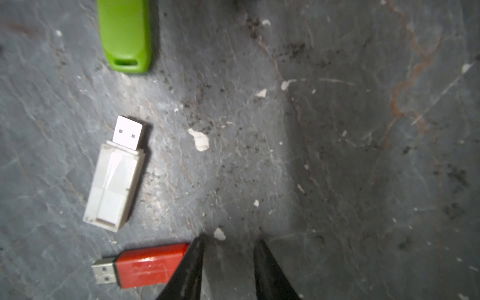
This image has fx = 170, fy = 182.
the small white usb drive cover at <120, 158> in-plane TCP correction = left by 5cm, up by 5cm
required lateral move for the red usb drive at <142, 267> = left
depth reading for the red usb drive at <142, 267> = 9cm
